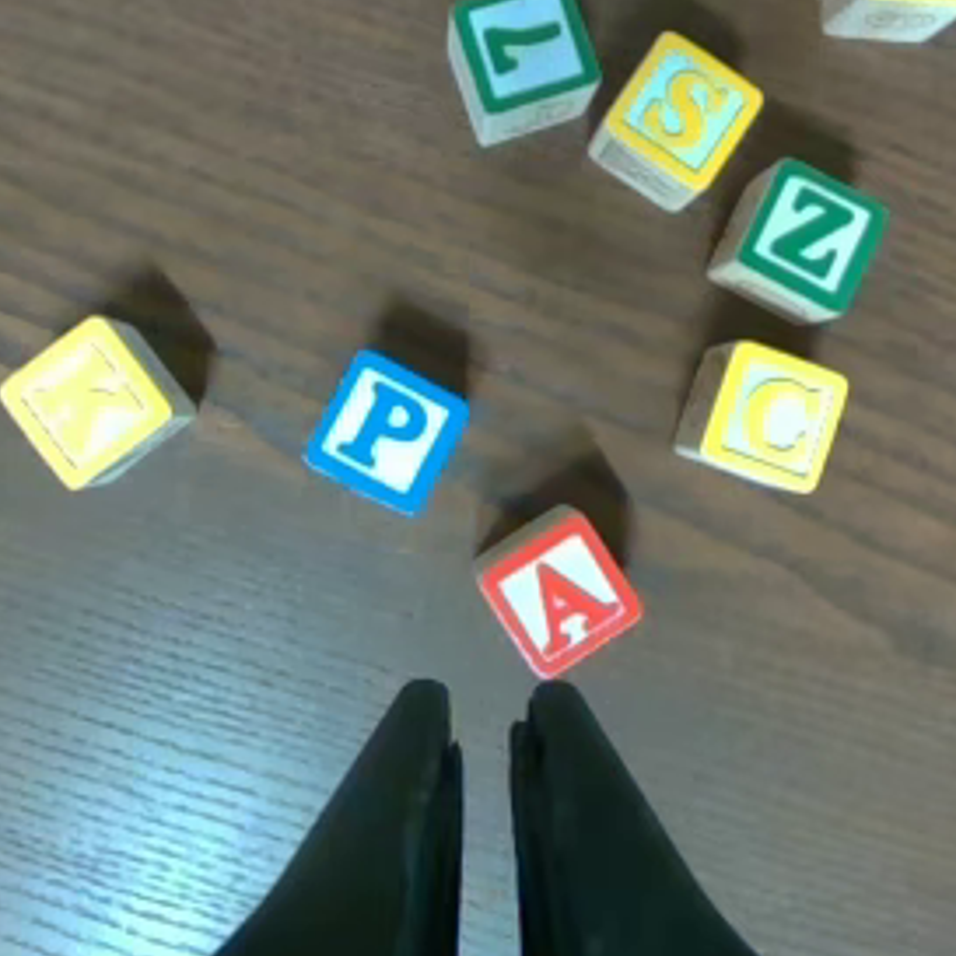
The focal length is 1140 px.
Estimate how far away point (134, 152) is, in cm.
30.0
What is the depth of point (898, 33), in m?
0.31
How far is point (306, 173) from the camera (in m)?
0.30
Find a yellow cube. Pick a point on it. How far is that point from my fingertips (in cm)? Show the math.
Where the fingertips would meet: at (466, 747), depth ≈ 9.5 cm
Yellow cube: at (99, 407), depth ≈ 26.5 cm
Forward = object depth - fingertip depth = 26.5 - 9.5 = 17.0 cm
Right of the fingertips ≈ -8.7 cm
Down from the fingertips ≈ -1.9 cm
Total distance = sqrt(forward^2 + right^2 + down^2) = sqrt(17.0^2 + (-8.7)^2 + (-1.9)^2) = 19.2 cm
